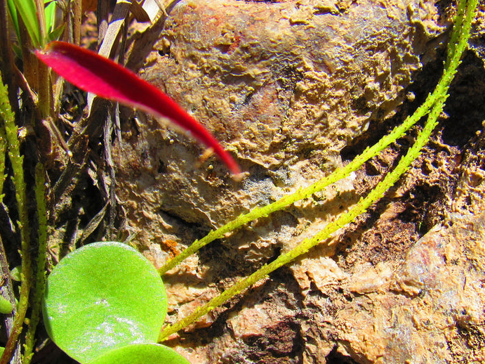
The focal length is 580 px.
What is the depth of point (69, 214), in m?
0.119
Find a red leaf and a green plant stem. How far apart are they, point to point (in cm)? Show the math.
Red leaf: at (125, 90), depth ≈ 7.8 cm
Green plant stem: at (19, 178), depth ≈ 9.6 cm
Difference across the image ≈ 2.4 cm
Depth difference = 9.6 - 7.8 = 1.8 cm
Straight-line distance = sqrt(difference across the image^2 + depth difference^2) = sqrt(2.4^2 + 1.8^2) = 3.0 cm
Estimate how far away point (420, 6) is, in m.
0.114
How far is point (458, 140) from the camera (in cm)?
11.9
